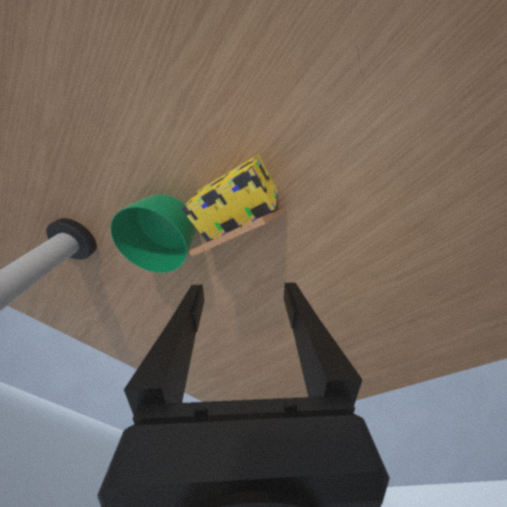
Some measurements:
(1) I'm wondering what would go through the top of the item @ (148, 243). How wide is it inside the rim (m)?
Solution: 0.122m
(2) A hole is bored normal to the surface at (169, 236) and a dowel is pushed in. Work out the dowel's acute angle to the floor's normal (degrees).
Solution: 0°
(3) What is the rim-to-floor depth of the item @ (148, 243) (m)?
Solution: 0.064m
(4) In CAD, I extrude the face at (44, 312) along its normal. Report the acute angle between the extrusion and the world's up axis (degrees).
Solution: 0°
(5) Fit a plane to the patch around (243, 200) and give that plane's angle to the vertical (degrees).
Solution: 90°
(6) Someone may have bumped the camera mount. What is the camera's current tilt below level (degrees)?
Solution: 54°
